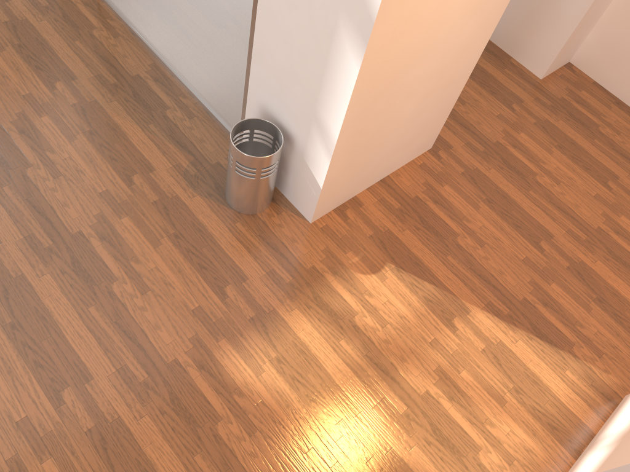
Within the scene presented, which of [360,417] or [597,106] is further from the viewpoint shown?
[597,106]

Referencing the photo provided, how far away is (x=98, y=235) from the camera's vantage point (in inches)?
103

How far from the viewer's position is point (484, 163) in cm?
336

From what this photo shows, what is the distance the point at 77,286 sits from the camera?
2445mm

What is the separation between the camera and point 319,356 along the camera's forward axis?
8.12 feet

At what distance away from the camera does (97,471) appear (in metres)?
2.06

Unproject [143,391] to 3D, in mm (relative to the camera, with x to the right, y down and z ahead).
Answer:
(-706, 643, 2249)

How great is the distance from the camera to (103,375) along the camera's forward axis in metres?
2.25

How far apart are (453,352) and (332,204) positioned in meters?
0.96

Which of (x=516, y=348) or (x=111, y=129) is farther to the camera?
(x=111, y=129)

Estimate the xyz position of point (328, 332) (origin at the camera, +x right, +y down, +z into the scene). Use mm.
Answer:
(65, 453, 2549)

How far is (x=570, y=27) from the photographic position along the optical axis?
3618mm

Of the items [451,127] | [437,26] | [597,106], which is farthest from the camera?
[597,106]

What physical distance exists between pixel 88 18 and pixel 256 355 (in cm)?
243

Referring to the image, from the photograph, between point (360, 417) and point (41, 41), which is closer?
point (360, 417)

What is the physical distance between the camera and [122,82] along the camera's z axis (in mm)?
3172

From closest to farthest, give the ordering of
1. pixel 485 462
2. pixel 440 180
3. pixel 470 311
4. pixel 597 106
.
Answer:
pixel 485 462
pixel 470 311
pixel 440 180
pixel 597 106

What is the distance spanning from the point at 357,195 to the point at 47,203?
158 centimetres

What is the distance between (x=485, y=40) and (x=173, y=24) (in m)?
1.65

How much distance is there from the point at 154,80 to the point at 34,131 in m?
0.74

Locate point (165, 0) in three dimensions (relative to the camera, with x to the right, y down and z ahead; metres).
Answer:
(-0.80, -1.26, 2.92)

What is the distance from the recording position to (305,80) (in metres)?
2.31

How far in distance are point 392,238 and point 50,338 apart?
170 cm
